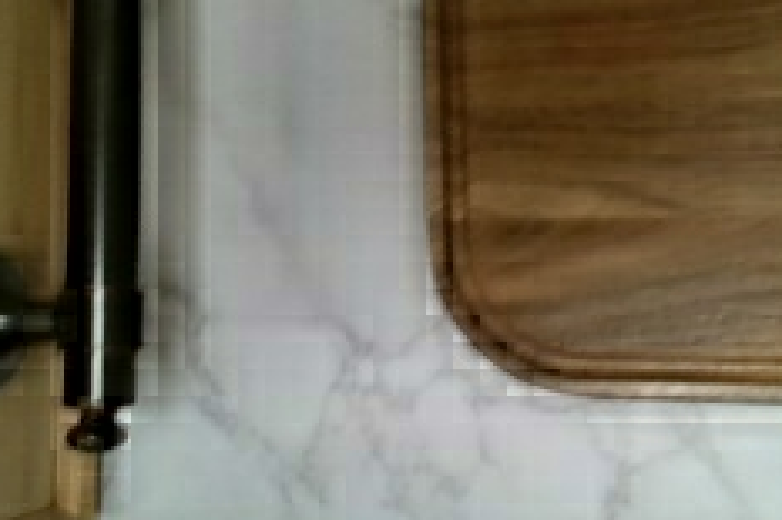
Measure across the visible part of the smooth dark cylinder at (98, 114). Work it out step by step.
True size ≈ 2.0 cm
Edge pixels: (72, 114), (139, 114)
Size in the image = 139 − 72 = 67 px
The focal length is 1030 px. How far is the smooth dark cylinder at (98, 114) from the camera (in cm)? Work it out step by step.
Distance from the camera = focal length × true size / size in the image = 1030 × 2.0 / 67 = 30.7 cm
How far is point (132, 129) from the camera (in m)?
0.325
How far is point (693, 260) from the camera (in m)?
0.365
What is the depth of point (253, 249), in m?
0.405
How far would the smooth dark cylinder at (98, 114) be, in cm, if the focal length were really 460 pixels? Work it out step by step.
Distance from the camera = focal length × true size / size in the image = 460 × 2.0 / 67 = 13.7 cm
